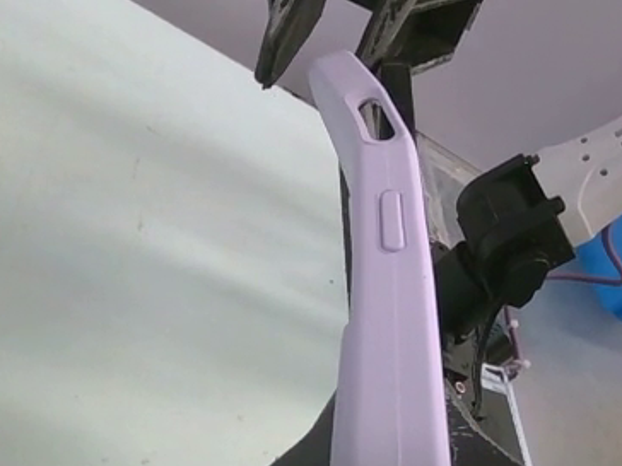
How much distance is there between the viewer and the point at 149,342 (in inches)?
15.30

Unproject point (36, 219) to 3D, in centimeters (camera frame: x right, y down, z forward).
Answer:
(-15.4, -0.6, 40.7)

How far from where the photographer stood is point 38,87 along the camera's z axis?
1.592ft

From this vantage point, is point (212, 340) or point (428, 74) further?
point (428, 74)

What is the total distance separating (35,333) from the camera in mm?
354

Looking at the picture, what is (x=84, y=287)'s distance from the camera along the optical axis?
0.391 m

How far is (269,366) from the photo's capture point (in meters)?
0.428

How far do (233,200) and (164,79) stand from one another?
130 mm

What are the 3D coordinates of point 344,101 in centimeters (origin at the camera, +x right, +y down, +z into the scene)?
(0.6, -2.4, 12.5)

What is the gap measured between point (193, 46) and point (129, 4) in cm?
6.2

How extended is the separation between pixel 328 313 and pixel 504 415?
0.176 metres

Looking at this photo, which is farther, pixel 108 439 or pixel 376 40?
pixel 108 439

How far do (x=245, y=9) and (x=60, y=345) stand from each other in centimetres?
47.2

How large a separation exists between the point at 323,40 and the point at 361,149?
26.61 inches

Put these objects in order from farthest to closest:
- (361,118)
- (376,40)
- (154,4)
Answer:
1. (154,4)
2. (376,40)
3. (361,118)

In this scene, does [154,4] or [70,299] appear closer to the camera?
[70,299]

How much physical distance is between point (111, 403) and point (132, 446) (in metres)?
0.025

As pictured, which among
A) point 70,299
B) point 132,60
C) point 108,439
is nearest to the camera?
point 108,439

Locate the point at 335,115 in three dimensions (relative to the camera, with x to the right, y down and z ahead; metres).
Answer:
(0.005, -0.022, 0.129)

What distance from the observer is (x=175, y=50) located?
2.053 ft

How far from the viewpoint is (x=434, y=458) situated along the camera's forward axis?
7.0 centimetres

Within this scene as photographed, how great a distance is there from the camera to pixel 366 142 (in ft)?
0.377

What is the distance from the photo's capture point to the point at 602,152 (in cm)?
45.7
